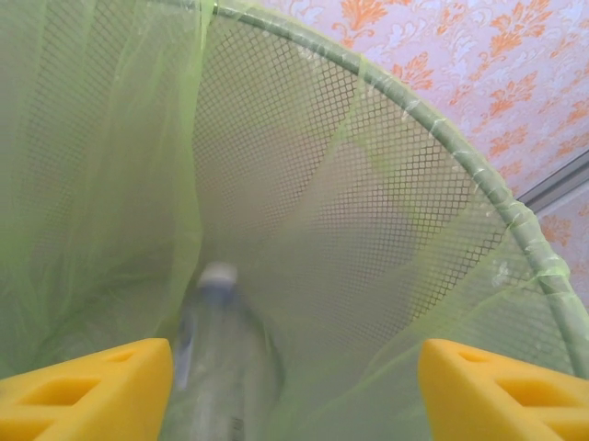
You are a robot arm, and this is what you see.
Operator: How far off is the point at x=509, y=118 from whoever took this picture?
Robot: 39.7 cm.
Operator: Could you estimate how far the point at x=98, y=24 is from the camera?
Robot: 13.4 cm.
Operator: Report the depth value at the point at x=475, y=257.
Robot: 17.2 cm.
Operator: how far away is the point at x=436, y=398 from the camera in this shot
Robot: 8.5 cm.
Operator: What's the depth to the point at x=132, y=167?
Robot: 19.0 cm.
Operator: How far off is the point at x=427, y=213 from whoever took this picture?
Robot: 18.6 cm.
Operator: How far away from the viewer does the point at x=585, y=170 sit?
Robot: 53.8 cm.
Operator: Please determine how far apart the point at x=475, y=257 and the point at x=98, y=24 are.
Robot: 18.8 cm.
